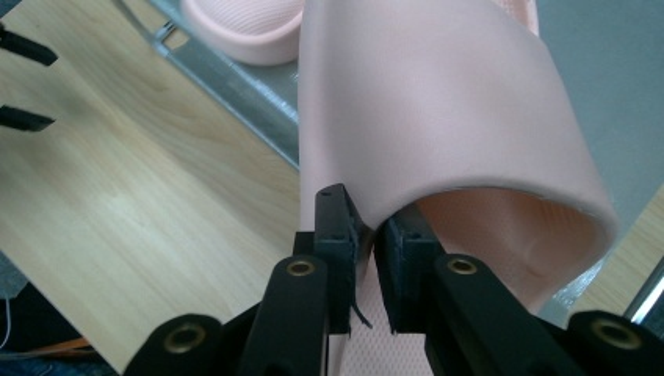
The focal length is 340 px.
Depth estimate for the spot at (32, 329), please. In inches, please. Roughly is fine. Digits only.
17
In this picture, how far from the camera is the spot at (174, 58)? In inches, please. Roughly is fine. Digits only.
16
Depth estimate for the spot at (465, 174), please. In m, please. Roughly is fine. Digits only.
0.08
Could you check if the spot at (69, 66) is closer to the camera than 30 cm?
No
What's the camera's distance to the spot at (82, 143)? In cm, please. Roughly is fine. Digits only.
40
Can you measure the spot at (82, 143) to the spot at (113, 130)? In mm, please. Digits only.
39
